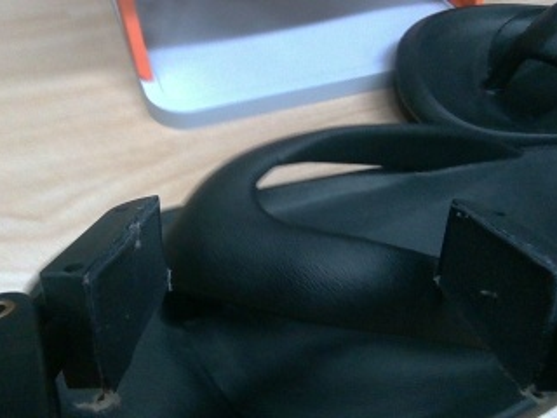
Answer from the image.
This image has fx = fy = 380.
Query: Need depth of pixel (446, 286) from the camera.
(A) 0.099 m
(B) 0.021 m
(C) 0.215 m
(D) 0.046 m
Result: A
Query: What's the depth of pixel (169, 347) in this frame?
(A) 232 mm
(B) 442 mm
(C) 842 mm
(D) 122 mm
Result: D
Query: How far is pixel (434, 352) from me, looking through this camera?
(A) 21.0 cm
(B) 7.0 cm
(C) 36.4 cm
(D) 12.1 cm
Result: D
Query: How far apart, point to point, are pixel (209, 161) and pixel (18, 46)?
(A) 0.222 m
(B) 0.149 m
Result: B
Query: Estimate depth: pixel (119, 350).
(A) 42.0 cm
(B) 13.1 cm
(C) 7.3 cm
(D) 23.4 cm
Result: C
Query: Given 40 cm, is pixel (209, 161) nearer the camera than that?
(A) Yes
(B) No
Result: A
